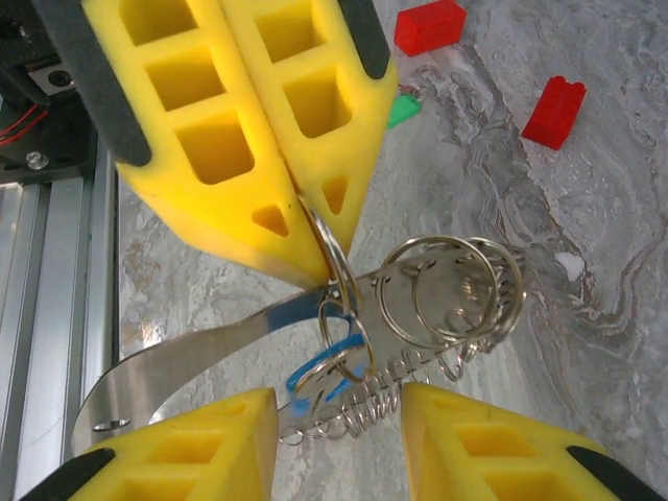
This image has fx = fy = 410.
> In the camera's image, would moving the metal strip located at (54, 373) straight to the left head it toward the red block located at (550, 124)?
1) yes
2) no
2)
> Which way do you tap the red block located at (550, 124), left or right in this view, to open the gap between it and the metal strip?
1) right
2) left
1)
